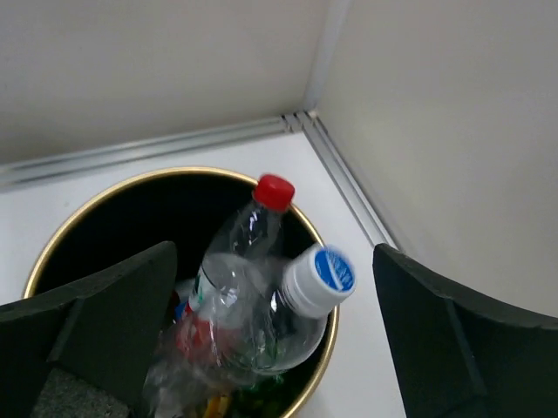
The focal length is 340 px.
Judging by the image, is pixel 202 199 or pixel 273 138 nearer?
pixel 202 199

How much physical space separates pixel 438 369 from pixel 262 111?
2.343 ft

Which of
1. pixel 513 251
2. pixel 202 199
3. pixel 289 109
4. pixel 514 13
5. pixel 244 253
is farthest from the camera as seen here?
pixel 289 109

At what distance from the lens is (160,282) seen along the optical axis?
0.433ft

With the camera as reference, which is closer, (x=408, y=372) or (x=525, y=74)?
(x=408, y=372)

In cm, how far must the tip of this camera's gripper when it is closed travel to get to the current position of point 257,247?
13.6

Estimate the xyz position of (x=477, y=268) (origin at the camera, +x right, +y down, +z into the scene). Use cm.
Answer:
(26.9, 8.8, 48.0)

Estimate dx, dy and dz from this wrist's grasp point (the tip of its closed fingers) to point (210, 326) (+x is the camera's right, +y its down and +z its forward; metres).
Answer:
(-0.059, 0.083, 0.139)

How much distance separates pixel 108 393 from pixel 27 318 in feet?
0.132

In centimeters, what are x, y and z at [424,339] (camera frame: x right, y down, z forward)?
(3.8, 3.7, 9.3)

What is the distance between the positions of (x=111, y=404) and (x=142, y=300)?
31mm

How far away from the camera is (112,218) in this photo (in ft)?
0.942

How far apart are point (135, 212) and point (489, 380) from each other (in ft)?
0.970

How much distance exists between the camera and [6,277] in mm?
468

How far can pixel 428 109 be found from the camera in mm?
491

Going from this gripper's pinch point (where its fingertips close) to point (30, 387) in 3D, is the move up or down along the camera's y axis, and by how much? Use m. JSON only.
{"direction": "down", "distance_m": 0.017}

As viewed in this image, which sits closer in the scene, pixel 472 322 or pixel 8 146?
pixel 472 322

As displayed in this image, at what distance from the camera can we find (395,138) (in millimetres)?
568

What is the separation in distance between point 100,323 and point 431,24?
51.5 cm

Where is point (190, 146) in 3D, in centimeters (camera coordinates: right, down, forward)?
(-18.5, -11.5, 65.8)

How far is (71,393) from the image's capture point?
0.260 ft

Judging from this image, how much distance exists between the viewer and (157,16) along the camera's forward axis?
496mm

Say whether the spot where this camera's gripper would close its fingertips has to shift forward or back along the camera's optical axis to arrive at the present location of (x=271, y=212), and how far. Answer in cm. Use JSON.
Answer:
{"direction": "forward", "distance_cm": 12.8}

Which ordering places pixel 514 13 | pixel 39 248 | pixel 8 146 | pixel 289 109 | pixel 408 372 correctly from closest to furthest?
pixel 408 372 → pixel 514 13 → pixel 39 248 → pixel 8 146 → pixel 289 109

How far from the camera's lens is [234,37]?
577 millimetres

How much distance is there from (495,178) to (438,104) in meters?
0.128

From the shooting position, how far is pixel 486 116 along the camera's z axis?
413mm
